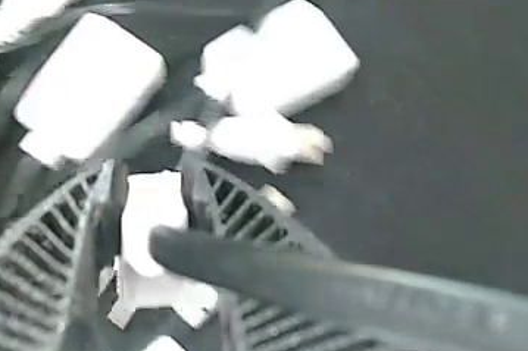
Query: Would the small white connector at pixel (103, 74) make it through a 2 centimeters-wide passage? Reply YES or NO.
Result: NO
Query: What's the end-to-end length of the small white connector at pixel (103, 74)? Reply in plain English.
Result: About 5.5 centimeters.
Query: Need depth of the small white connector at pixel (103, 74) from the camera. Reply in plain English.
Result: Somewhere near 23.7 centimeters.
